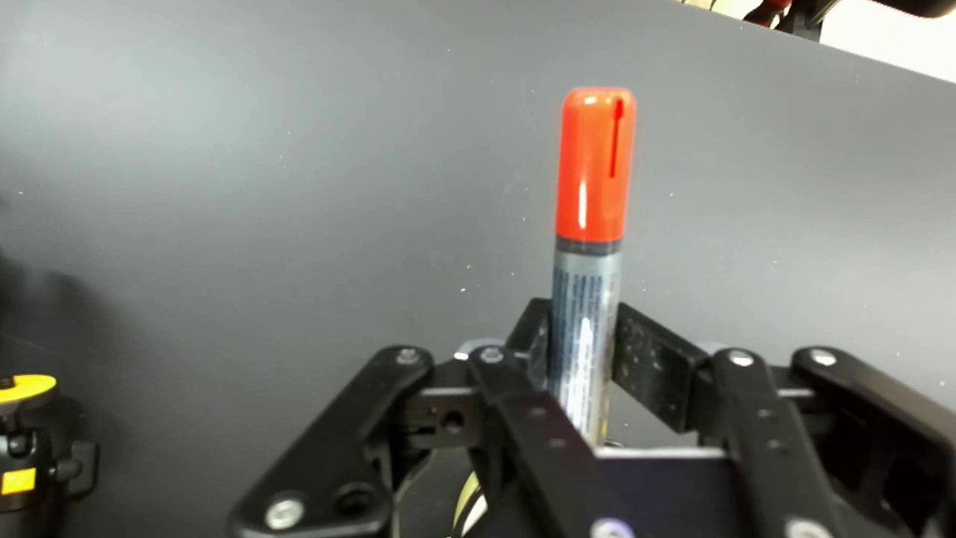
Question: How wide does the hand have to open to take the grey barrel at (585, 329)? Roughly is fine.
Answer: 17mm

